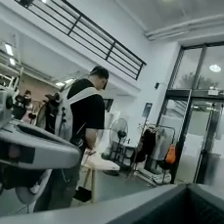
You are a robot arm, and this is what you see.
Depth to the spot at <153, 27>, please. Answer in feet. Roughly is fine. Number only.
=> 17
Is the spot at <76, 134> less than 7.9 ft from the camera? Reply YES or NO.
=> YES
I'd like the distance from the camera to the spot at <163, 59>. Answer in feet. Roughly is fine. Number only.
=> 15
